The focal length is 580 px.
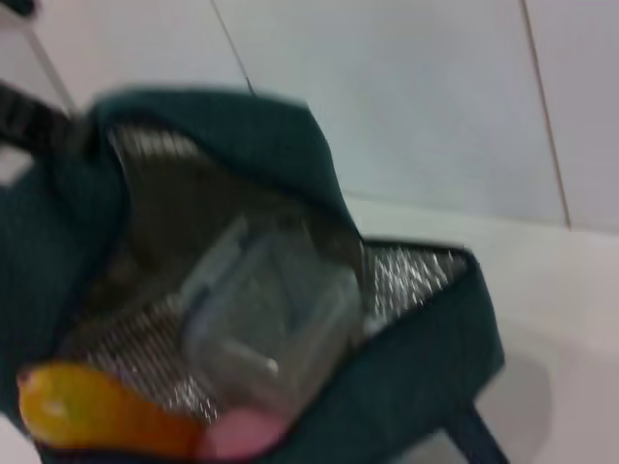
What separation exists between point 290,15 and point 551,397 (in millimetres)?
396

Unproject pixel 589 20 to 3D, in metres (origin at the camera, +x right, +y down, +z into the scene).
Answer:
(0.169, -0.131, 0.364)

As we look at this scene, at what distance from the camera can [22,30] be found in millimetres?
1192

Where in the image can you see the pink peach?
(241,435)

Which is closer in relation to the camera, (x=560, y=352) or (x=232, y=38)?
(x=560, y=352)

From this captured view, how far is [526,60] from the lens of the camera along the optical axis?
0.409 meters

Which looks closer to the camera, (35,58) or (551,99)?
(551,99)

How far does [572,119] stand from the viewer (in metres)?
0.412

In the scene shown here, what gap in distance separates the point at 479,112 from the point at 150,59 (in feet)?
1.693

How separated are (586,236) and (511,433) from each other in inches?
7.30

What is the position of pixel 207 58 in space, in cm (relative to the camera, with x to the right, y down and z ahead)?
(-12.9, -20.9, 70.0)

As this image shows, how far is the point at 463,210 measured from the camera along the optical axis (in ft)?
1.779

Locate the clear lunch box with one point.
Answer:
(266,319)

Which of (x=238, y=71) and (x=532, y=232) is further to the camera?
(x=238, y=71)

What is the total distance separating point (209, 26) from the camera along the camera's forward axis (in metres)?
0.659

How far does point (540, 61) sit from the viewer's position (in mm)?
403

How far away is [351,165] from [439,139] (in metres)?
0.130

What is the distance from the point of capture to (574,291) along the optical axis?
0.437 metres

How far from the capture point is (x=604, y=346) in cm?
39.0
